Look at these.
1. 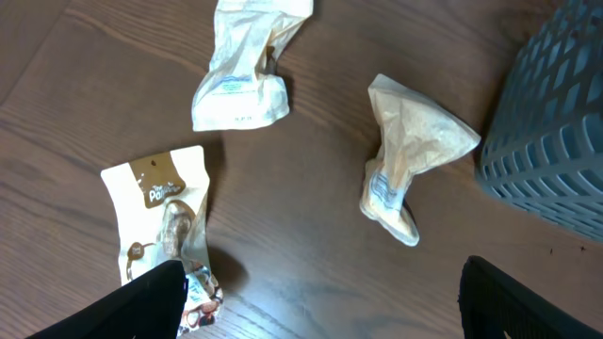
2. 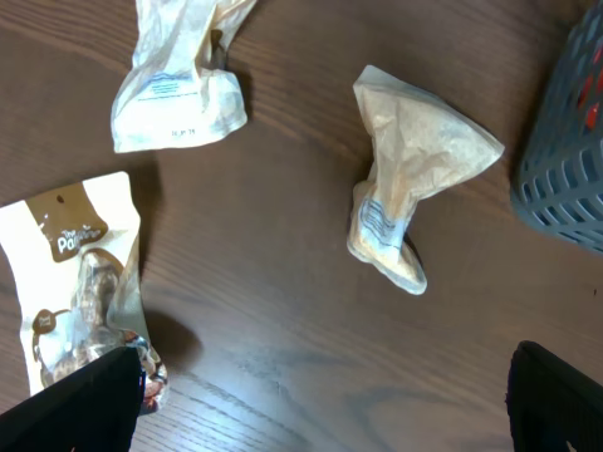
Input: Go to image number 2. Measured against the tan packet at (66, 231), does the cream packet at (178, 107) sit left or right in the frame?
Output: Right
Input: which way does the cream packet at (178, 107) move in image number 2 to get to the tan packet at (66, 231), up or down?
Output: Down
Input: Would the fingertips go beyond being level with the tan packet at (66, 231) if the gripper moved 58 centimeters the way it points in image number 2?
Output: Yep
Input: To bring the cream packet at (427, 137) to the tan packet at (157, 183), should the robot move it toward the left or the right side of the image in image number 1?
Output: Left
